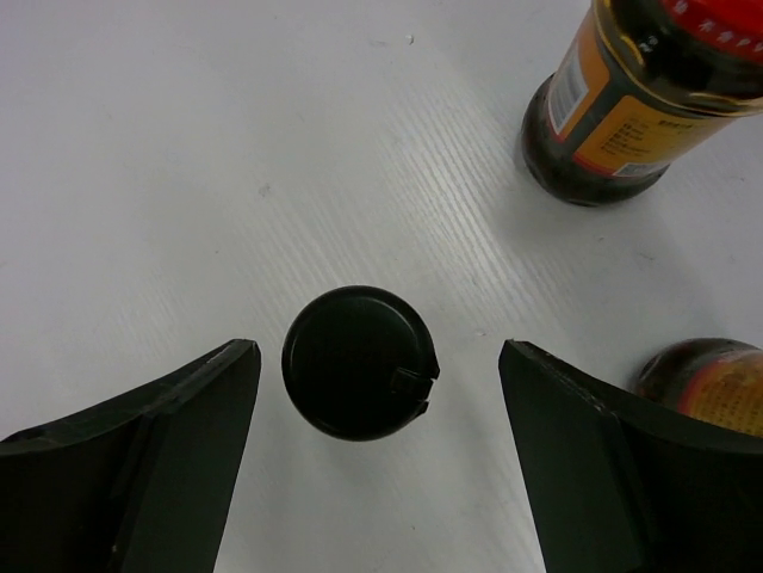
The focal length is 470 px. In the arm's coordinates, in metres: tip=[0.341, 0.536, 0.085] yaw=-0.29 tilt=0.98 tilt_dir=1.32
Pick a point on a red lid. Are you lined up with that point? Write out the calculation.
Red lid: pixel (730, 24)
Spot straight below the gripper: (377, 350)
Offset right in the image ≈ 0.082 m
Offset up in the image ≈ 0.070 m
Image right, in the arm's axes = (cos(yaw), sin(yaw)) = (cos(-0.29), sin(-0.29)) = (0.958, -0.286)
Image up, in the arm's axes = (-sin(yaw), cos(yaw)) = (0.286, 0.958)
Move = offset right · image right + offset up · image up = 0.082 · (0.958, -0.286) + 0.070 · (0.286, 0.958) = (0.099, 0.044) m
New position = tip + move = (0.341, 0.536) + (0.099, 0.044) = (0.440, 0.580) m
Distance to move = √(0.099² + 0.044²) = 0.108 m
Lined up (within 0.02 m)? 0.108 ≥ 0.02, so no
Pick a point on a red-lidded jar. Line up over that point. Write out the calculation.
Red-lidded jar: pixel (656, 74)
Spot straight below the gripper: (377, 350)
Offset right in the image ≈ 0.074 m
Offset up in the image ≈ 0.069 m
Image right, in the arm's axes = (cos(yaw), sin(yaw)) = (cos(-0.29), sin(-0.29)) = (0.958, -0.286)
Image up, in the arm's axes = (-sin(yaw), cos(yaw)) = (0.286, 0.958)
Move = offset right · image right + offset up · image up = 0.074 · (0.958, -0.286) + 0.069 · (0.286, 0.958) = (0.091, 0.045) m
New position = tip + move = (0.341, 0.536) + (0.091, 0.045) = (0.432, 0.581) m
Distance to move = √(0.091² + 0.045²) = 0.102 m
Lined up before the move (within 0.02 m)? 0.102 ≥ 0.02, so no
